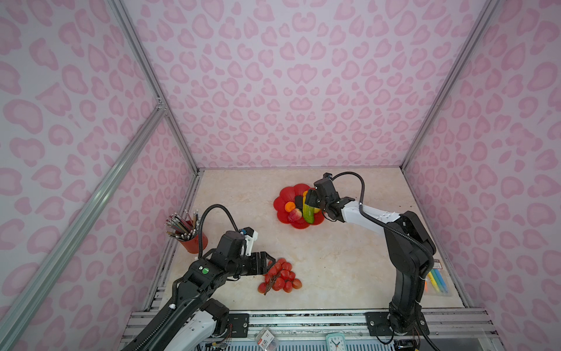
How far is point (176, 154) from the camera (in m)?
1.094
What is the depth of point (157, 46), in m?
0.804
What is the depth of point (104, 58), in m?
0.676
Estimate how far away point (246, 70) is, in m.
0.877
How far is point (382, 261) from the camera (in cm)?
89.7
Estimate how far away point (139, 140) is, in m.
0.781
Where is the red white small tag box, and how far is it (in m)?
(266, 335), 0.707 m
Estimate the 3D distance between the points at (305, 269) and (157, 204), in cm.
68.3
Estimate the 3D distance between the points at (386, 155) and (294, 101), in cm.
60.7
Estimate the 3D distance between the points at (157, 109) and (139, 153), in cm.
25.0
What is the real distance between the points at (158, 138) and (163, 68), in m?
0.280
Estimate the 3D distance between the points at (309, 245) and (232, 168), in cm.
63.6
